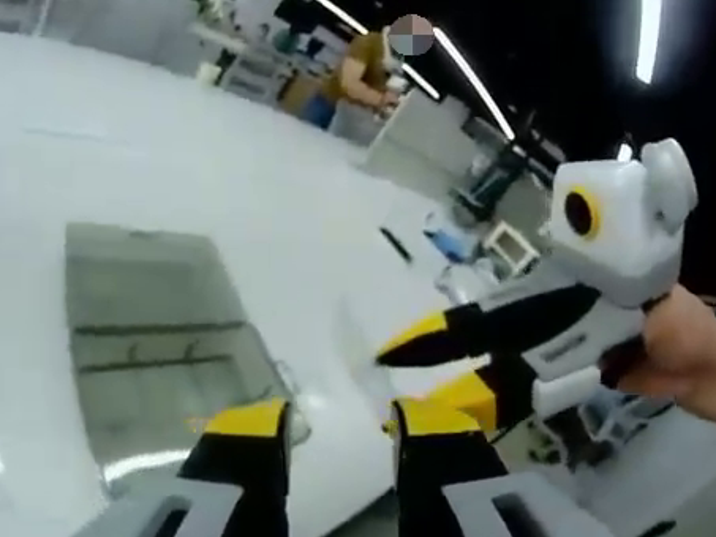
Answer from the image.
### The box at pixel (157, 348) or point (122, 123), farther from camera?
Point (122, 123).

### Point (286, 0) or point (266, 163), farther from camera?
Point (286, 0).

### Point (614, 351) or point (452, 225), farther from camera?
Point (452, 225).

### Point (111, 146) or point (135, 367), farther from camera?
Point (111, 146).

